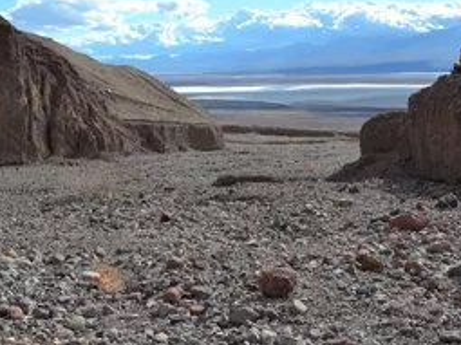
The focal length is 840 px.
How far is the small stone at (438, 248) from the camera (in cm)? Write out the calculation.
Opposite edges: (426, 248), (450, 247)
Physical size ≈ 20.5 cm
Apparent size = √((450 - 426)² + (248 - 247)²) = 24 px
Depth = focal length · physical size / apparent size = 840 · 20.5 / 24 = 717.5 cm
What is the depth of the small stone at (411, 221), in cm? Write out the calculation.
Opposite edges: (388, 221), (428, 222)
Physical size ≈ 38.4 cm
Apparent size = √((428 - 388)² + (222 - 221)²) = 40 px
Depth = focal length · physical size / apparent size = 840 · 38.4 / 40 = 806.4 cm
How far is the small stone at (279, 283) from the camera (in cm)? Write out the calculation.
Opposite edges: (257, 283), (296, 283)
Physical size ≈ 27.1 cm
Apparent size = 296 - 257 = 39 px
Depth = focal length · physical size / apparent size = 840 · 27.1 / 39 = 583.7 cm
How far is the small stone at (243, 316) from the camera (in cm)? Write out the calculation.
Opposite edges: (228, 318), (258, 313)
Physical size ≈ 20.2 cm
Apparent size = √((258 - 228)² + (318 - 313)²) = 30 px
Depth = focal length · physical size / apparent size = 840 · 20.2 / 30 = 565.6 cm
